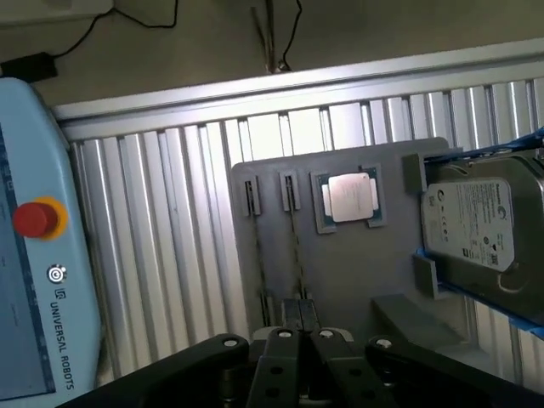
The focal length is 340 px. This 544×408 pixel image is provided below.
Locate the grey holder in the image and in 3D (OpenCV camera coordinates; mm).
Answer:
[340, 280], at (66, 69, 318)

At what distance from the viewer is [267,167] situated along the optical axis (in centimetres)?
31.4

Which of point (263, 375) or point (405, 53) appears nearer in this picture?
point (263, 375)

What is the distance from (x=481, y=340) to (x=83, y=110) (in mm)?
443

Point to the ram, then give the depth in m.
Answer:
(296, 246), 0.315 m

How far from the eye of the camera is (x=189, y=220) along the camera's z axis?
31.9 cm

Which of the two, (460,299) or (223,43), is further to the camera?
(223,43)

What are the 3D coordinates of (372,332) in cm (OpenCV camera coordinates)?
(9.8, 12.0, 32.0)

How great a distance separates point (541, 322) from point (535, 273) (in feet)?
0.094

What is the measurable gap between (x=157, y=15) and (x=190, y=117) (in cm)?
103.7

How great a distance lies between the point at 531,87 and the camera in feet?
1.056

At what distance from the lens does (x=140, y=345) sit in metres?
0.322

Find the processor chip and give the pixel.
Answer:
(351,197)

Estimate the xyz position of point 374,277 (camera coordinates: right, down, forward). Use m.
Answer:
(0.098, 0.066, 0.318)

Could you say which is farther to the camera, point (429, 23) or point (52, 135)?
point (429, 23)

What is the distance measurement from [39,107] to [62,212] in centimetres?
9.0

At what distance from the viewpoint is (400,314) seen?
10.66 inches

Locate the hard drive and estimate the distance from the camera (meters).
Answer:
(476, 223), 0.229 meters

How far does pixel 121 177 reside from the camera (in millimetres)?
318

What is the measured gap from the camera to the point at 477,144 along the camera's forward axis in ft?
1.052

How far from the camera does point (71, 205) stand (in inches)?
11.00
